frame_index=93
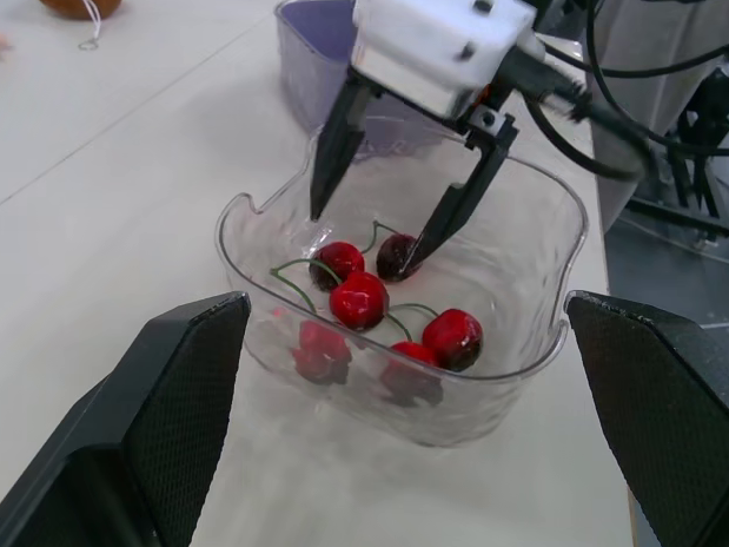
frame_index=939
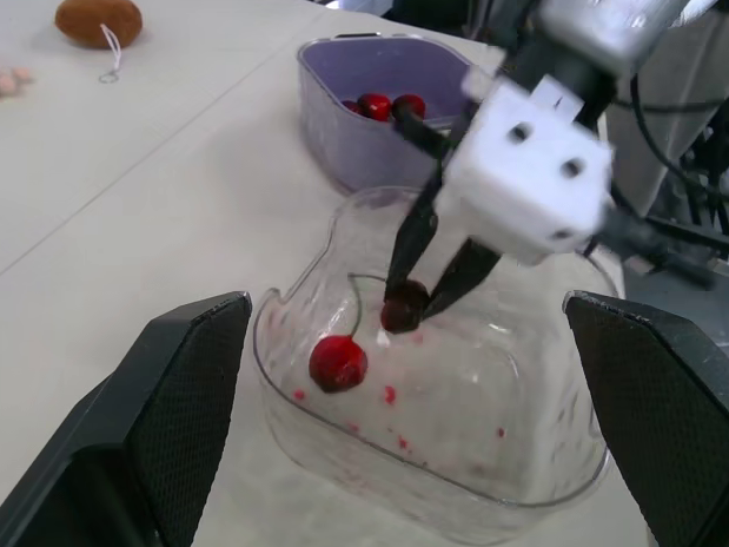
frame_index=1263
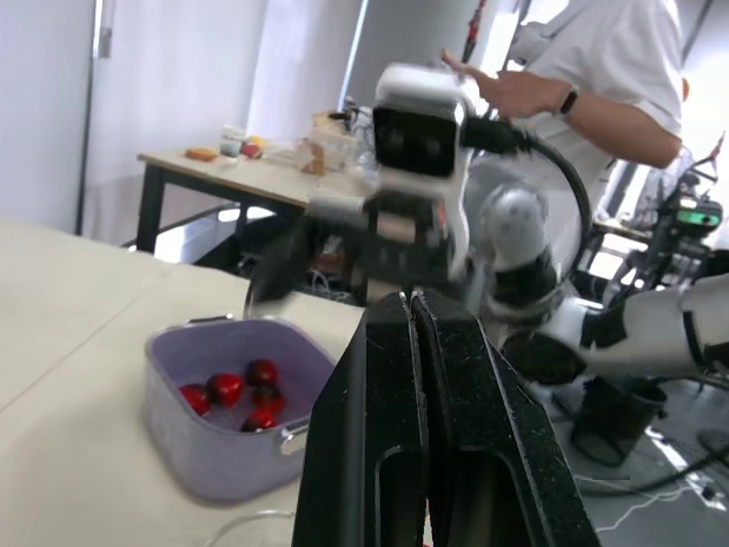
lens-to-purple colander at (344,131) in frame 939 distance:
0.33 meters
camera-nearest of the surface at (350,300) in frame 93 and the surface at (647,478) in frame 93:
the surface at (647,478) in frame 93
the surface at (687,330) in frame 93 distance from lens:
0.07 meters
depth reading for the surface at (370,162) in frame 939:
0.34 meters
